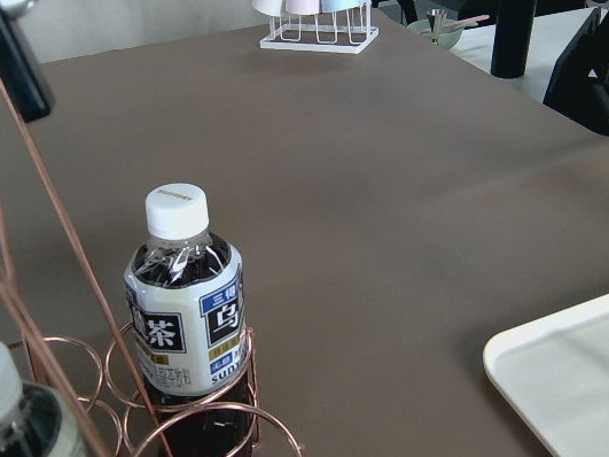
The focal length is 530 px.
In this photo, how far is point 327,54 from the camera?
3.491ft

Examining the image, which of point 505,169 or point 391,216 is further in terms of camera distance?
point 505,169

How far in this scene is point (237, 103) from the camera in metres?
0.892

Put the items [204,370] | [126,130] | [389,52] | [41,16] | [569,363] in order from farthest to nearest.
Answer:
1. [41,16]
2. [389,52]
3. [126,130]
4. [569,363]
5. [204,370]

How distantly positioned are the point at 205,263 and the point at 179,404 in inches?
3.33

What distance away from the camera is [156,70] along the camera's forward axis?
106.7 centimetres

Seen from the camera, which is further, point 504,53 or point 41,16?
point 41,16

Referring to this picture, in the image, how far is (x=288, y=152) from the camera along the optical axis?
741 mm

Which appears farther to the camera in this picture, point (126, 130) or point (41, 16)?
point (41, 16)

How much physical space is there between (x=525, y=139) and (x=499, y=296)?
315 mm

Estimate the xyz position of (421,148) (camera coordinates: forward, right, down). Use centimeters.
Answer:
(71.8, 15.7, -10.8)

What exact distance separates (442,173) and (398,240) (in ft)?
0.480

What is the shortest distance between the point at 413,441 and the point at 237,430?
0.446ft

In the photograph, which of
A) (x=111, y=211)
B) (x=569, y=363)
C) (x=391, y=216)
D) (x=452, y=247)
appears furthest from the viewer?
(x=111, y=211)

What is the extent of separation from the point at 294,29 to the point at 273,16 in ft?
0.311

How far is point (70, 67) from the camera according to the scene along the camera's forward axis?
1.135 meters

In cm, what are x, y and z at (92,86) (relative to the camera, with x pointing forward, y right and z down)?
(102.1, -41.8, -27.9)

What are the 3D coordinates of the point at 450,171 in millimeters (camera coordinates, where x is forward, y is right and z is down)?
(666, 181, -71)

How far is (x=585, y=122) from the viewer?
76.3 cm

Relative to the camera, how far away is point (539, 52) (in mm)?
1244

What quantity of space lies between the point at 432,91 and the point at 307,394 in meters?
0.613

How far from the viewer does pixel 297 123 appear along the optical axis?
31.95 inches

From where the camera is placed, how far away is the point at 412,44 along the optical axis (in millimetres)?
1074
